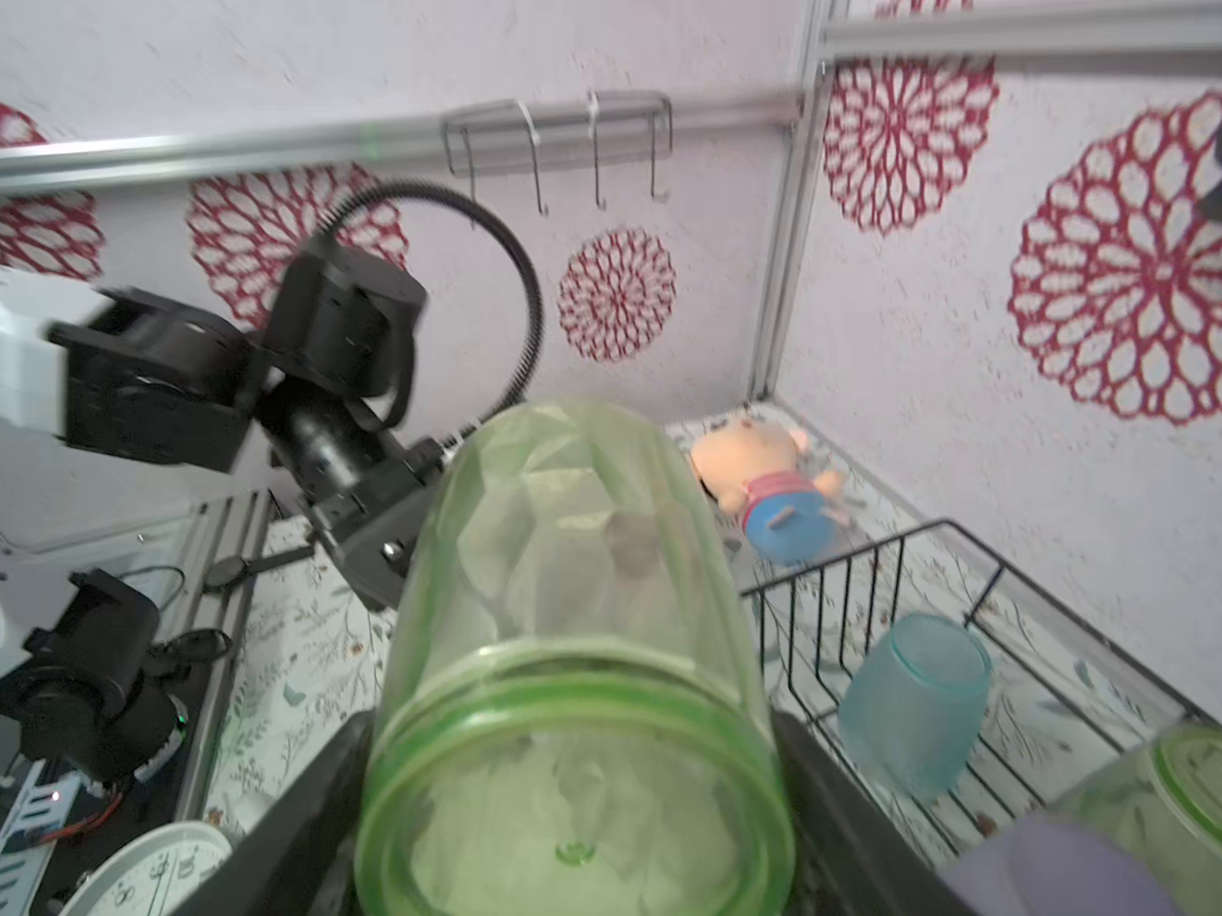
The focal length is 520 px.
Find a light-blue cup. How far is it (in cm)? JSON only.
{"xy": [911, 702], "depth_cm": 31.3}
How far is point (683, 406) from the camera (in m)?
0.827
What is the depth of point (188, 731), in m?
0.419
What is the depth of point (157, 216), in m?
0.496
